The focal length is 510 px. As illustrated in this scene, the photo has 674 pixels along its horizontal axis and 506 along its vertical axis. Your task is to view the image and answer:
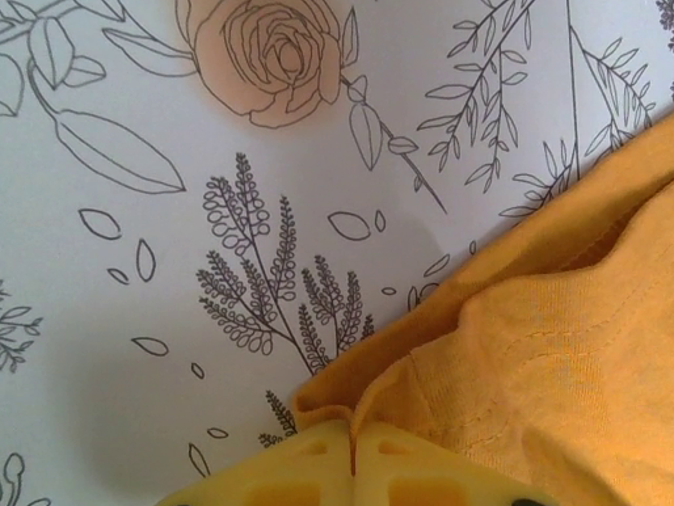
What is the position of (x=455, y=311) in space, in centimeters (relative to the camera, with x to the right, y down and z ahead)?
(2.5, 1.2, 10.5)

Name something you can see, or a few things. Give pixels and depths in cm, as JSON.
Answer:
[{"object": "tabletop", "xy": [114, 270], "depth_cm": 8.1}, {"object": "golden-yellow t-shirt", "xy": [573, 375], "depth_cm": 11.5}]

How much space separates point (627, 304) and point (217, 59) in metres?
0.104

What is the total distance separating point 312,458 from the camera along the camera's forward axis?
0.077m

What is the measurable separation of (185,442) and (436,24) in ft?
0.294

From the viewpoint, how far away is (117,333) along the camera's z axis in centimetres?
8.3

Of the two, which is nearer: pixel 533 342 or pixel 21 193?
pixel 21 193

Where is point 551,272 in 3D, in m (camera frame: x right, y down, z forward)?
(0.048, 0.004, 0.113)

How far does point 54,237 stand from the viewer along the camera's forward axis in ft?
0.254

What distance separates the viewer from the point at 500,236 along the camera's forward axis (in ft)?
0.358

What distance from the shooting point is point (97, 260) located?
0.080 m

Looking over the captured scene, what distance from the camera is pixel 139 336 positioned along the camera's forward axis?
84 mm

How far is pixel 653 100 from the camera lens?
12.1 centimetres

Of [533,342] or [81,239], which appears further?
[533,342]

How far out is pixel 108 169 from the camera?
0.259ft

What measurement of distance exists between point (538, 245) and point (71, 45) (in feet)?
0.311

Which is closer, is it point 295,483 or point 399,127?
point 295,483

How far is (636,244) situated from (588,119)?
0.031 metres
